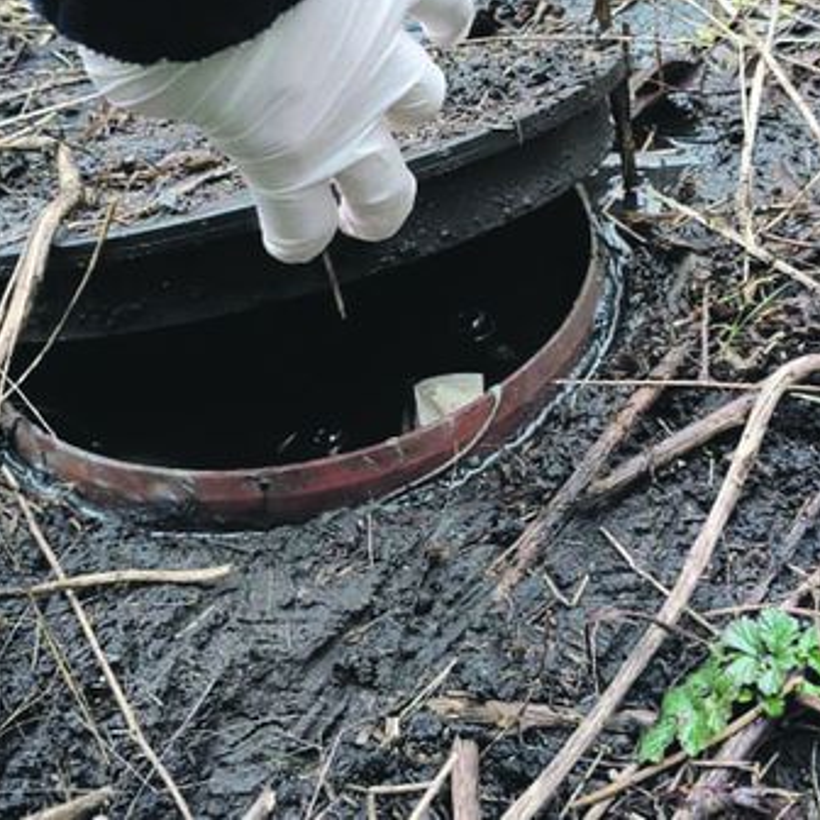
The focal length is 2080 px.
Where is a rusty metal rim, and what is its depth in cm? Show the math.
Pixel: (320, 474)
Edges: (86, 503), (579, 357)
Apparent span = sqrt((579 - 86)^2 + (503 - 357)^2) = 514 px
Actual span: about 24.9 cm
Distance from the camera = focal length * actual span / apparent span = 2080 * 24.9 / 514 = 100.8 cm
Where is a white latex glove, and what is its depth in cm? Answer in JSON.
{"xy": [320, 91], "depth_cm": 85.5}
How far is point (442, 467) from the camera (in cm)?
101.8
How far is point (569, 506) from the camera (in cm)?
98.2
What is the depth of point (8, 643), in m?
0.978
